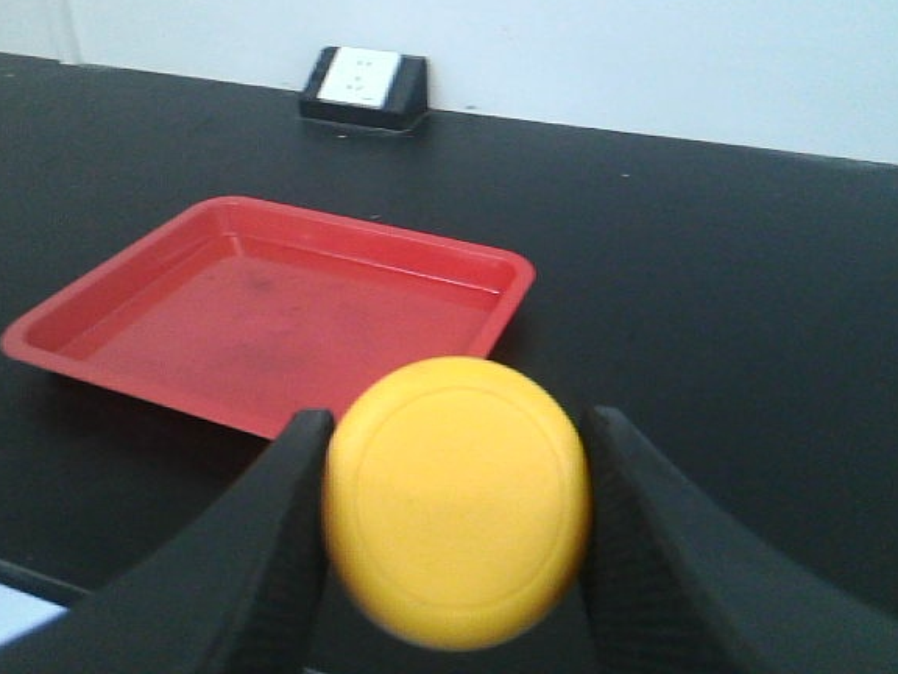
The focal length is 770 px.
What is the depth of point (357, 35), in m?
1.02
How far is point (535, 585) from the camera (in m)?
0.07
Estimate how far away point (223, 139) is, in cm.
94.0
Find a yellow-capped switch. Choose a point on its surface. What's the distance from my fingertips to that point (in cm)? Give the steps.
Where the fingertips would meet: at (454, 468), depth ≈ 12.0 cm
Yellow-capped switch: at (457, 504), depth ≈ 9.2 cm
Forward = object depth - fingertip depth = 9.2 - 12.0 = -2.8 cm
Right of the fingertips ≈ 0.0 cm
Down from the fingertips ≈ -0.3 cm
Distance = √(forward² + right² + down²) = √((-2.8)² + 0.0² + (-0.3)²) = 2.8 cm
